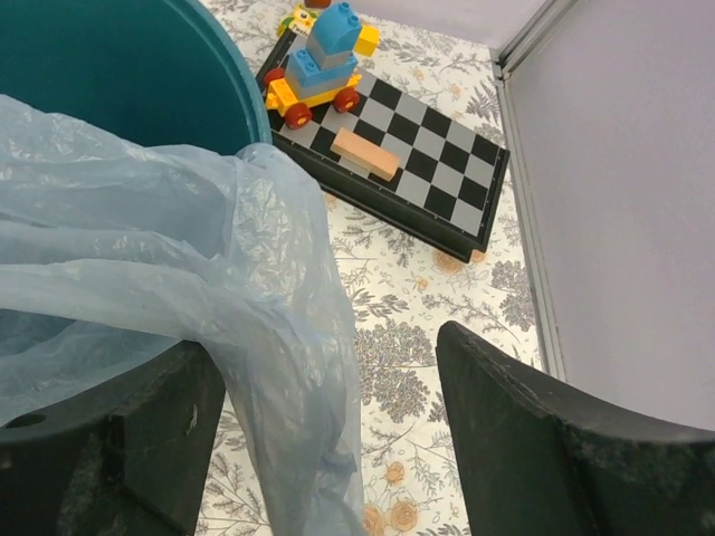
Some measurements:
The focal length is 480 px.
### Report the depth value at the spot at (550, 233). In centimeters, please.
67.8 cm.

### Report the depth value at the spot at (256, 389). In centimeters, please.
12.6 cm.

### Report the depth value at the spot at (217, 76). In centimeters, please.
24.6 cm.

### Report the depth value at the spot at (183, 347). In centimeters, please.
11.5 cm.

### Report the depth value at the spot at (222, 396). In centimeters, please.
13.8 cm.

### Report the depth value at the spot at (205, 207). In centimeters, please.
14.6 cm.

